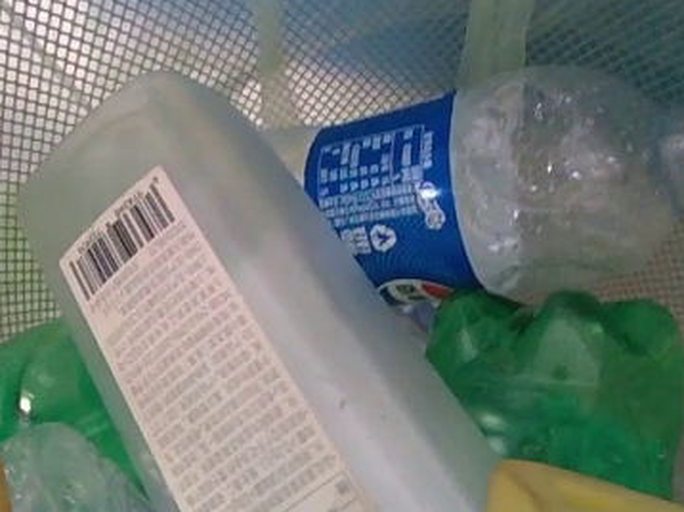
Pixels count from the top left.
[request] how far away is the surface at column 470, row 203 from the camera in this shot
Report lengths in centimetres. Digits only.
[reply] 18.4
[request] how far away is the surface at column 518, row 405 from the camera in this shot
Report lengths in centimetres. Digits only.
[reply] 16.7
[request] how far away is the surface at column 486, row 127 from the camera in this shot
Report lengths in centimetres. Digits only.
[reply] 18.5
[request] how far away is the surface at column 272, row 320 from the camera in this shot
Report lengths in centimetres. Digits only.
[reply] 14.4
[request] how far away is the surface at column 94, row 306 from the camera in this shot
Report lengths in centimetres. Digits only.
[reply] 15.6
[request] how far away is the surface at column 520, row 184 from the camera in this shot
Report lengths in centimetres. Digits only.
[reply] 18.7
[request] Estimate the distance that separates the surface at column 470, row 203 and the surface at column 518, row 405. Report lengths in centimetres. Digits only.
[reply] 4.8
